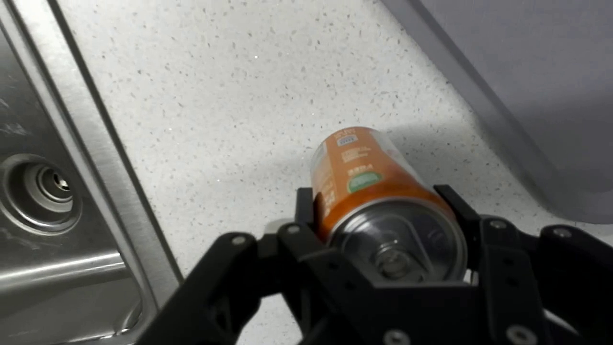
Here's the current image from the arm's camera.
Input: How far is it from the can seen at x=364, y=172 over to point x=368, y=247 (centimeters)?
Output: 3.2cm
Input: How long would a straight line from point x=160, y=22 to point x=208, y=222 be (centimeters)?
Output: 16.3cm
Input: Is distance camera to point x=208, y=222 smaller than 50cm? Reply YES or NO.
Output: YES
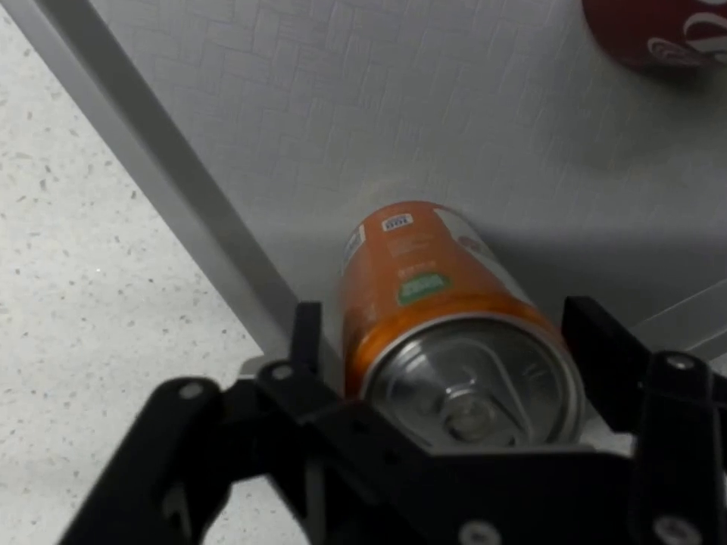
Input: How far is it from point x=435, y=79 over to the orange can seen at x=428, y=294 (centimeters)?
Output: 10.0cm
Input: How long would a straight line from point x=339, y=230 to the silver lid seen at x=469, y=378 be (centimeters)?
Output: 10.3cm
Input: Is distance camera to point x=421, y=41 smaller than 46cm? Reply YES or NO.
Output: YES
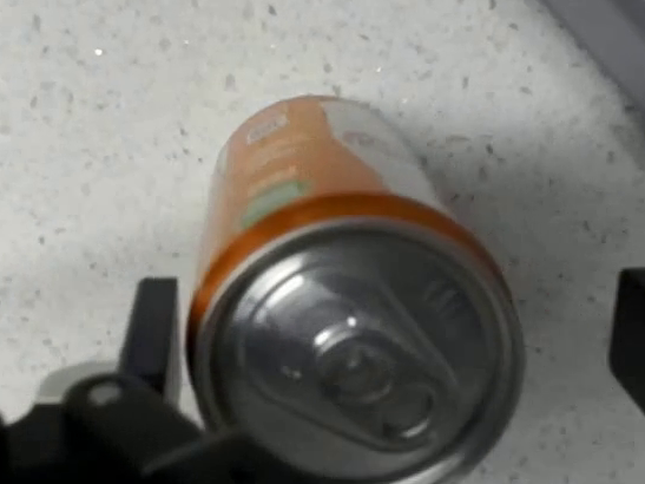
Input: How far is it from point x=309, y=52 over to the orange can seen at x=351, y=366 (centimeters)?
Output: 11.2cm
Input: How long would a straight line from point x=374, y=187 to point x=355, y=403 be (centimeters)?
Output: 3.6cm
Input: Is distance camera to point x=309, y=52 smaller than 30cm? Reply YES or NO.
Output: YES
